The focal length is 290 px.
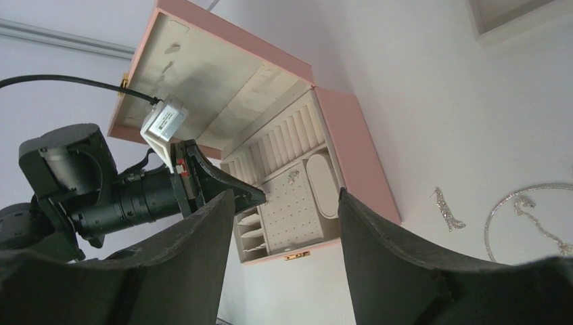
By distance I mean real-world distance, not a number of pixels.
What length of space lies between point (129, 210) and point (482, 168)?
14.14 inches

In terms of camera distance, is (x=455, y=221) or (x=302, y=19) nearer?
(x=455, y=221)

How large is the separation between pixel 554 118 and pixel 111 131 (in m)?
0.469

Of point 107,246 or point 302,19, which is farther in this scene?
point 107,246

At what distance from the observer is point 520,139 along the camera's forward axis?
25.2 centimetres

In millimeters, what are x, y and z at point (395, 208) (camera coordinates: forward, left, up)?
(335, -126, -53)

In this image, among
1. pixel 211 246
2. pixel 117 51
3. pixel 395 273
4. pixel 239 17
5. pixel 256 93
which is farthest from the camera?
pixel 117 51

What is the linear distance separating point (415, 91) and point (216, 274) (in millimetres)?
296

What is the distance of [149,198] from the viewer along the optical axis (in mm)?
316

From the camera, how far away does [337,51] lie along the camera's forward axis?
40.0 centimetres

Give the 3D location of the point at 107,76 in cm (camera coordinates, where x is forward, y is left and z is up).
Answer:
(80.4, 49.6, 23.7)

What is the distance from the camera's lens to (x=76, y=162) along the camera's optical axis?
27.0cm

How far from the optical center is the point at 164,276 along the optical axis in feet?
0.213

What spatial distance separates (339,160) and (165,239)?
238mm

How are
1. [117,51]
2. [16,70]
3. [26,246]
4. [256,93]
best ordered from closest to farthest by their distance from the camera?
[26,246] → [256,93] → [16,70] → [117,51]

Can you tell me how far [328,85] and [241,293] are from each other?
0.443 m

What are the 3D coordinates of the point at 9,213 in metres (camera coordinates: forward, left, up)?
(0.284, 0.271, -0.050)

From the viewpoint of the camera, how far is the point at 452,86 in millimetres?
292

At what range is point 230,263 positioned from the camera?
62.5 centimetres

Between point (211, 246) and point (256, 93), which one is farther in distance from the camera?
point (256, 93)

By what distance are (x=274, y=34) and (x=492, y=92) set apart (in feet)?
1.153

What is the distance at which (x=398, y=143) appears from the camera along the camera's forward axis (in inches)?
13.28

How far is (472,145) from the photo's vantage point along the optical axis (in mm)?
280
